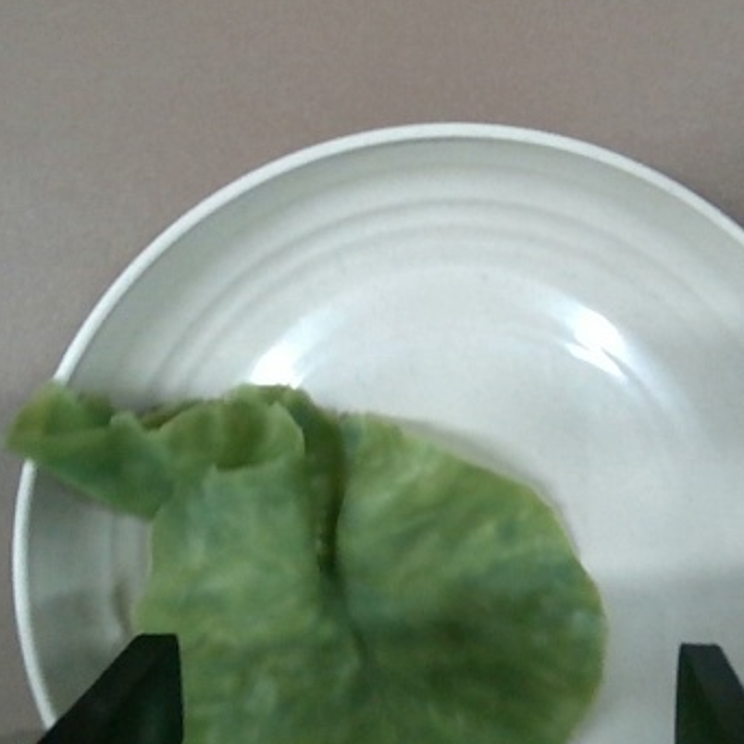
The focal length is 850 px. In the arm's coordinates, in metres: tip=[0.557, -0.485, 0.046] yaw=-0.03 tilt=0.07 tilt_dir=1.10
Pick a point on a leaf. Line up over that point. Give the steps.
Leaf: pixel (357, 616)
Going straight down, the gripper lands at: (435, 625)
Offset right in the image: about -0.018 m
Offset up in the image: about 0.002 m
Image right, in the arm's axes = (cos(yaw), sin(yaw)) = (cos(-0.03), sin(-0.03)) = (1.000, -0.030)
Image up, in the arm's axes = (-sin(yaw), cos(yaw)) = (0.030, 1.000)
Move = offset right * image right + offset up * image up = -0.018 * (1.000, -0.030) + 0.002 * (0.030, 1.000) = (-0.018, 0.003) m
Target = tip + move = (0.557, -0.485) + (-0.018, 0.003) = (0.539, -0.482) m
Length of the move = sqrt((-0.018)^2 + 0.003^2) = 0.018 m
Lined up already (within 0.02 m)? 0.018 < 0.02, so yes
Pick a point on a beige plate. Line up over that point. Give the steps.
Beige plate: pixel (651, 377)
Going straight down, the gripper lands at: (435, 625)
Offset right in the image: about 0.053 m
Offset up in the image: about 0.058 m
Image right, in the arm's axes = (cos(yaw), sin(yaw)) = (cos(-0.03), sin(-0.03)) = (1.000, -0.030)
Image up, in the arm's axes = (-sin(yaw), cos(yaw)) = (0.030, 1.000)
Move = offset right * image right + offset up * image up = 0.053 * (1.000, -0.030) + 0.058 * (0.030, 1.000) = (0.055, 0.056) m
Target = tip + move = (0.557, -0.485) + (0.055, 0.056) = (0.612, -0.429) m
Length of the move = sqrt(0.055^2 + 0.056^2) = 0.078 m
Lined up already (within 0.02 m)? 0.078 >= 0.02, so no
